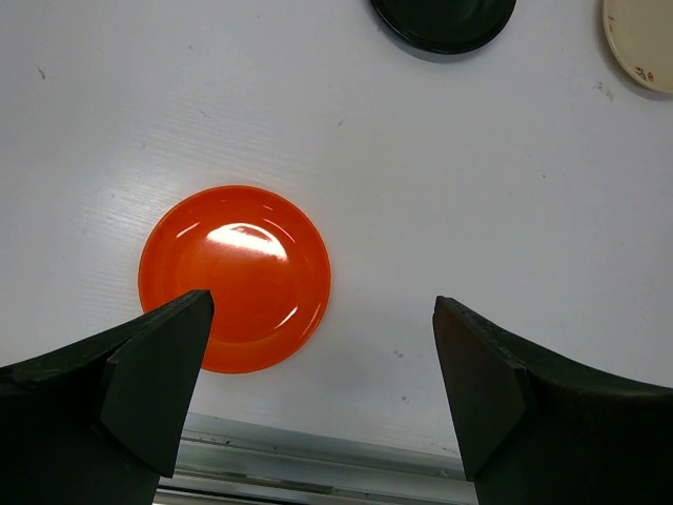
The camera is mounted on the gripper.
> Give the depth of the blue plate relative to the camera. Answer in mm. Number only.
Can't see any blue plate.
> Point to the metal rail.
<317, 463>
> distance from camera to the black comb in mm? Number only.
Not found.
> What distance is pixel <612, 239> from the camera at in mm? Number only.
410
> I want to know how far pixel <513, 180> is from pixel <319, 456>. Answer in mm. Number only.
309
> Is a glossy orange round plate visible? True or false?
True.
